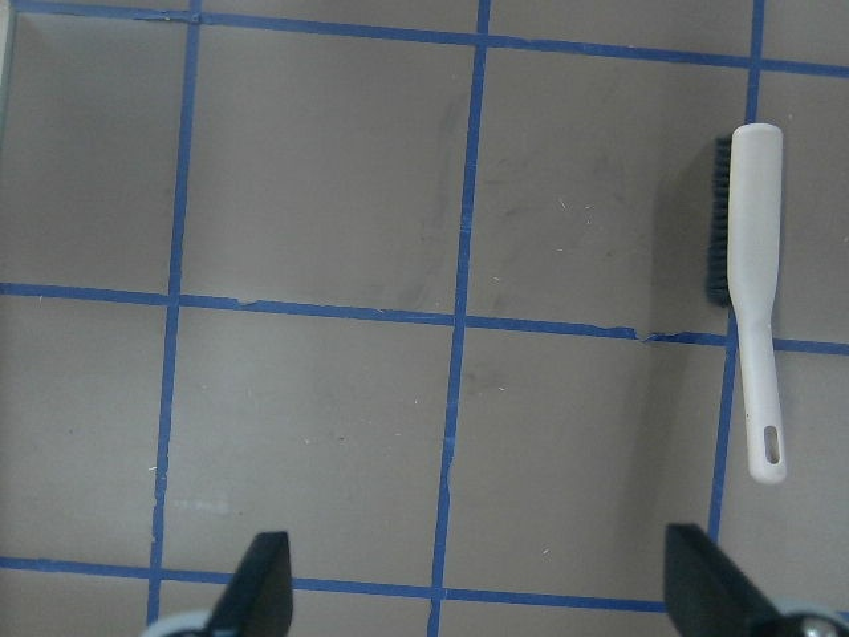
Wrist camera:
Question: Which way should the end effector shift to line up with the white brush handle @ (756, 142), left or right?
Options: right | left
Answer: right

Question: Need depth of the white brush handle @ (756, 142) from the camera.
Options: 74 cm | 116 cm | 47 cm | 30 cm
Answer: 47 cm

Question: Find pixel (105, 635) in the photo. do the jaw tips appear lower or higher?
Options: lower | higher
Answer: higher

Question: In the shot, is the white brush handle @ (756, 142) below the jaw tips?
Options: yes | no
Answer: no

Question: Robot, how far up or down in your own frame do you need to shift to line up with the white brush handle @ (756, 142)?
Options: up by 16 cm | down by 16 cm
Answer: up by 16 cm

